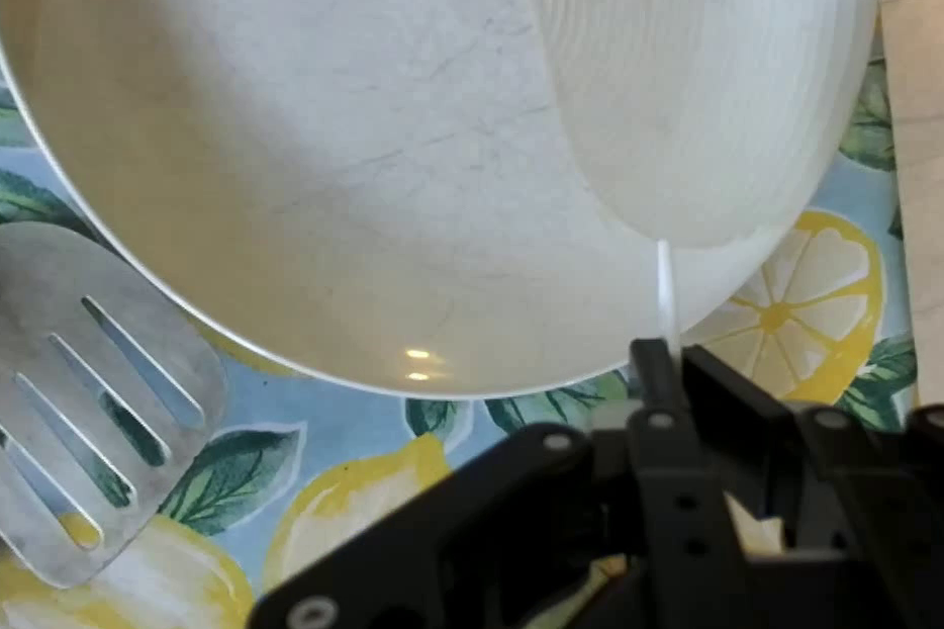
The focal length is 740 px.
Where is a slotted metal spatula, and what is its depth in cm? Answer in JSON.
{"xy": [63, 386], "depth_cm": 19.9}
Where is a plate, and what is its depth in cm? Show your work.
Location: (351, 184)
Opposite edges: (53, 164), (827, 164)
Apparent span = 827 − 53 = 774 px
True span ≈ 20.0 cm
Distance = focal length × true span ÷ apparent span = 740 × 20.0 ÷ 774 = 19.1 cm
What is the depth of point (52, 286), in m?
0.202
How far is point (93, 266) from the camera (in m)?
0.203
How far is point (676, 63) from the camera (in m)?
0.219
